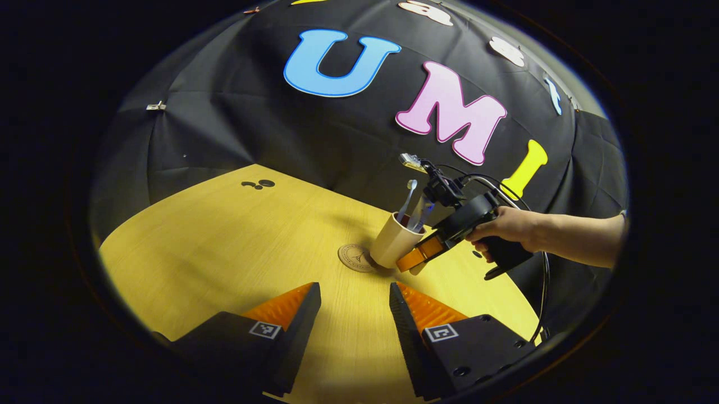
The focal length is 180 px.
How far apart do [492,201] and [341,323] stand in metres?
0.284

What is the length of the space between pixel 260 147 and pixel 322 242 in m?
0.450

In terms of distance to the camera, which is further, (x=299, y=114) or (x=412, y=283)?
(x=299, y=114)

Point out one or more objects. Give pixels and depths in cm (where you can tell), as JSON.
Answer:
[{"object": "metal clip", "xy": [156, 106]}, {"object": "yellow wooden table", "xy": [224, 241], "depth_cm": 22.9}, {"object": "black cloth wall", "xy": [236, 123], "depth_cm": 45.3}]

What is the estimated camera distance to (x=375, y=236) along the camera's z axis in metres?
0.454

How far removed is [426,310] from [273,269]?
222 millimetres

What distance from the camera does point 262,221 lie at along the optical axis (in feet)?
1.063

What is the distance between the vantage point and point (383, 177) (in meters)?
0.583

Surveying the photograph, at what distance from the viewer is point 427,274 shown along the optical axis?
0.365 meters

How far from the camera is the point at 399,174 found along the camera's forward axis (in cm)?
56.7

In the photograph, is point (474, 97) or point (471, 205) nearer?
point (471, 205)

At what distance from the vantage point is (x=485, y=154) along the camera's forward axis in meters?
0.488

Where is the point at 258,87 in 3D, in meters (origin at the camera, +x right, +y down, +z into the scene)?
(-0.321, -0.428, 0.389)

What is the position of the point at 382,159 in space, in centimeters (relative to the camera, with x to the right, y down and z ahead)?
(7.4, -16.3, 54.0)

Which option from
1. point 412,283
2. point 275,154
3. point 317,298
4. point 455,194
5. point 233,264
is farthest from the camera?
point 275,154

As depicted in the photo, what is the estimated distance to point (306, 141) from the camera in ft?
1.702

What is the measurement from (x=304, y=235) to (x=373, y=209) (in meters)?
0.340

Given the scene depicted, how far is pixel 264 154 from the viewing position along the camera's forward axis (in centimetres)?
55.4
